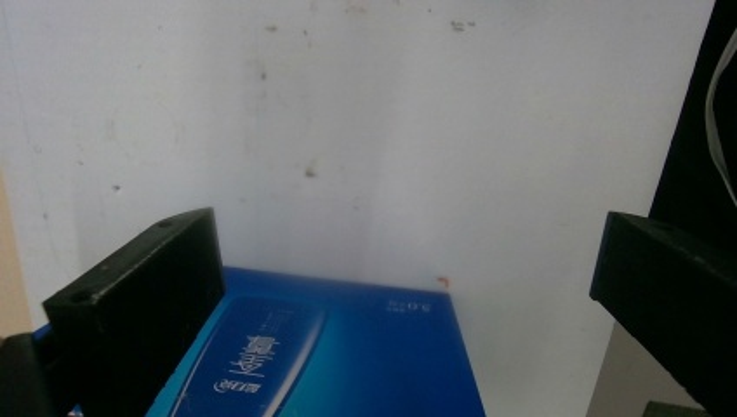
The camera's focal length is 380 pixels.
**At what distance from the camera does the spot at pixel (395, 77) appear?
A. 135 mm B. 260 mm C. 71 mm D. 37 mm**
B.

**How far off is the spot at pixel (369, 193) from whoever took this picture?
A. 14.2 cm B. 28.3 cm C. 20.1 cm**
B.

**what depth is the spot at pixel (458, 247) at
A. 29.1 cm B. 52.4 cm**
A.

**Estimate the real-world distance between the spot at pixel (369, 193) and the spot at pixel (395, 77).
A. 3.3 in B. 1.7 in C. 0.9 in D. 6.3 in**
A.

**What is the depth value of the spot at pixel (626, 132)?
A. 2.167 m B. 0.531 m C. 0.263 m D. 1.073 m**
C.

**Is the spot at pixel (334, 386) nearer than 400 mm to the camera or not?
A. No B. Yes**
B.

